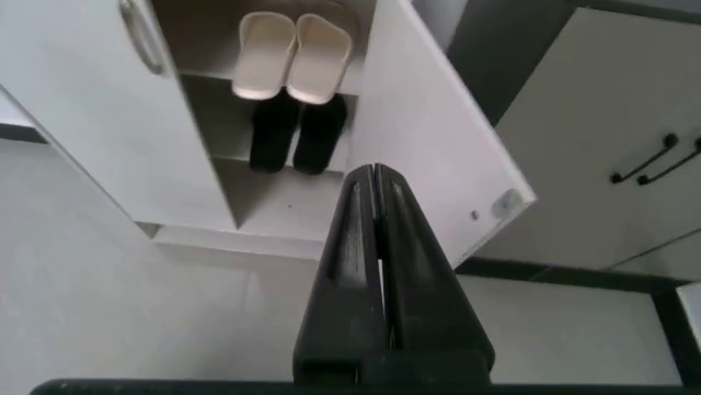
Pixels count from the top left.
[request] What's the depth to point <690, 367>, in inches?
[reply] It's roughly 42.4in from the lens.
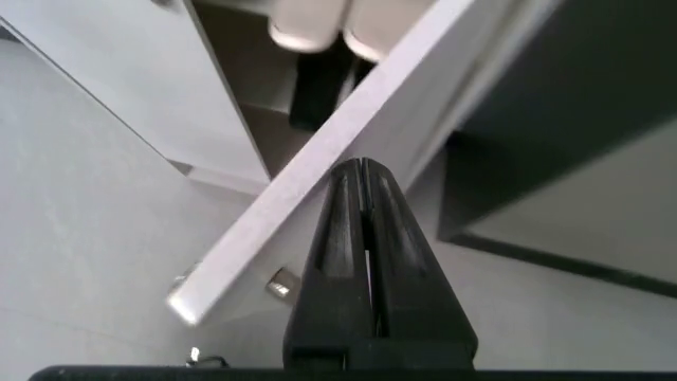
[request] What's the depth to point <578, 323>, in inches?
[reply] It's roughly 37.0in from the lens.
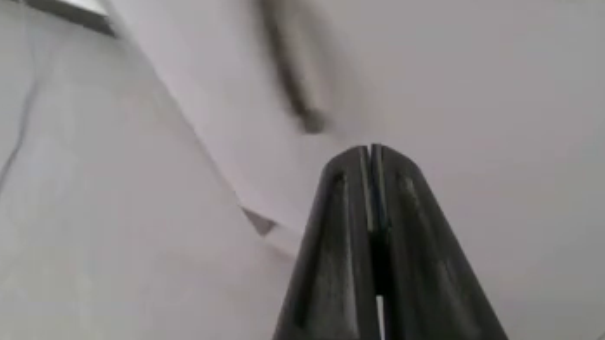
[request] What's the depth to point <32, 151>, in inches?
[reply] It's roughly 52.1in from the lens.
